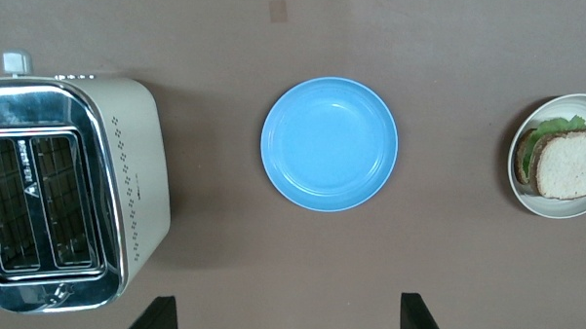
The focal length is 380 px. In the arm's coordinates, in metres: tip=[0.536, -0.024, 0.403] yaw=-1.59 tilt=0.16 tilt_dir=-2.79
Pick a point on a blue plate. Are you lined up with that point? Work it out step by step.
Blue plate: pixel (330, 139)
Spot straight below the gripper: (291, 138)
Gap right in the picture ≈ 0.056 m
Gap up in the picture ≈ -0.004 m
Picture right, in the arm's axes = (cos(yaw), sin(yaw)) = (cos(-1.59), sin(-1.59)) = (-0.019, -1.000)
Picture up, in the arm's axes = (-sin(yaw), cos(yaw)) = (1.000, -0.019)
Move = gap right · picture right + gap up · picture up = 0.056 · (-0.019, -1.000) + (-0.004) · (1.000, -0.019) = (-0.005, -0.056) m
New position = tip + move = (0.536, -0.024) + (-0.005, -0.056) = (0.531, -0.080) m
Distance to move = √((-0.005)² + (-0.056)²) = 0.056 m
Lined up (within 0.02 m)? 0.056 ≥ 0.02, so no
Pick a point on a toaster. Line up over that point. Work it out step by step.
Toaster: pixel (85, 219)
Spot straight below the gripper: (291, 138)
Gap right in the picture ≈ -0.216 m
Gap up in the picture ≈ -0.048 m
Picture right, in the arm's axes = (cos(yaw), sin(yaw)) = (cos(-1.59), sin(-1.59)) = (-0.019, -1.000)
Picture up, in the arm's axes = (-sin(yaw), cos(yaw)) = (1.000, -0.019)
Move = gap right · picture right + gap up · picture up = -0.216 · (-0.019, -1.000) + (-0.048) · (1.000, -0.019) = (-0.044, 0.217) m
New position = tip + move = (0.536, -0.024) + (-0.044, 0.217) = (0.492, 0.193) m
Distance to move = √((-0.044)² + 0.217²) = 0.221 m
Lined up before moving (within 0.02 m)? 0.221 ≥ 0.02, so no
